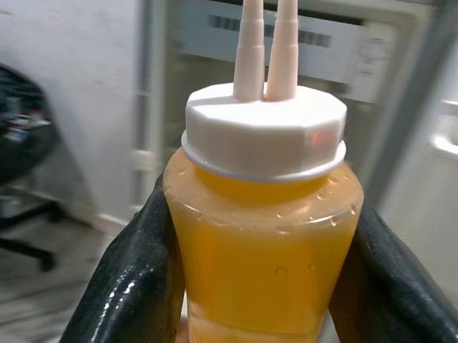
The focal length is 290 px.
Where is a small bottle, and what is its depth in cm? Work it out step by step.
Pixel: (265, 196)
Edges: (165, 191), (342, 161)
Apparent size = √((342 − 165)² + (191 − 161)²) = 180 px
Physical size ≈ 3.9 cm
Distance = focal length × physical size / apparent size = 290 × 3.9 / 180 = 6.3 cm
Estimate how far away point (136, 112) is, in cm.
54.4
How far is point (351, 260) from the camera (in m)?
0.064
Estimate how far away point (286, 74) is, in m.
0.060
